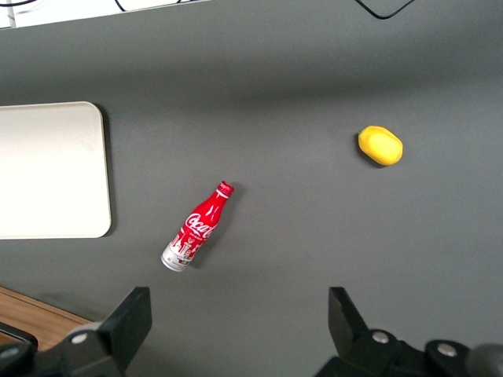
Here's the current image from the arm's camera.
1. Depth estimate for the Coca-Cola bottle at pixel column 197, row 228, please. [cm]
Around 54.6 centimeters
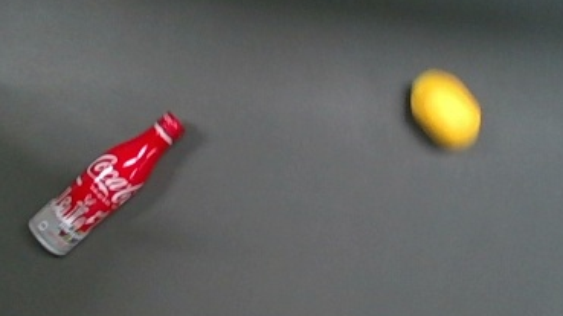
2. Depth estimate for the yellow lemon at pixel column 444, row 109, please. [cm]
Around 59.1 centimeters
